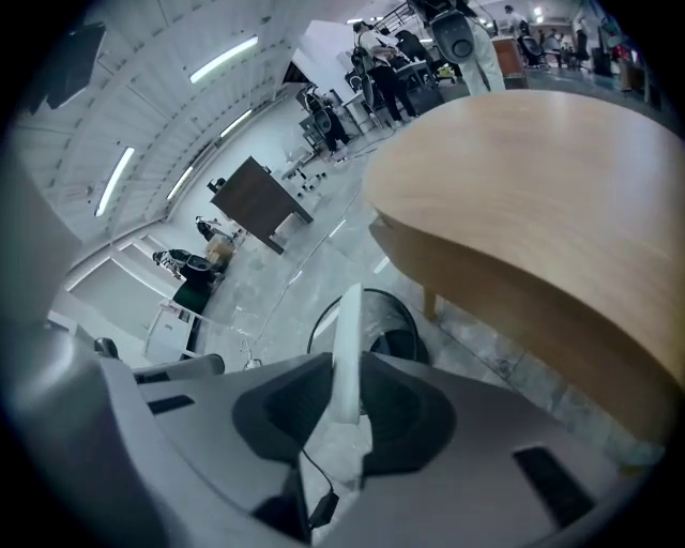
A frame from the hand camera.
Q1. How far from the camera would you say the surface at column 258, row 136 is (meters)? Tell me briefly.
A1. It's roughly 3.78 m from the lens.

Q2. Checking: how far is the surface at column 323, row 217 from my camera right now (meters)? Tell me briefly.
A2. Estimated at 1.32 m.

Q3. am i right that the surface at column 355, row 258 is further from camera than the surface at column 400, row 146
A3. yes

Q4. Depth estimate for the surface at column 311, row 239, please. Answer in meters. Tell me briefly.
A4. I'd estimate 1.23 m.

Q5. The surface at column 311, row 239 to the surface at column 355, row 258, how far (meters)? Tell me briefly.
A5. Close to 0.56 m.

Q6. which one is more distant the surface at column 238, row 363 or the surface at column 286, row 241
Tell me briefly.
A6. That would be the surface at column 286, row 241.

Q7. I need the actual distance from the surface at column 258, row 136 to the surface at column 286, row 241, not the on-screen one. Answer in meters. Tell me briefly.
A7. Straight line: 5.08 m.

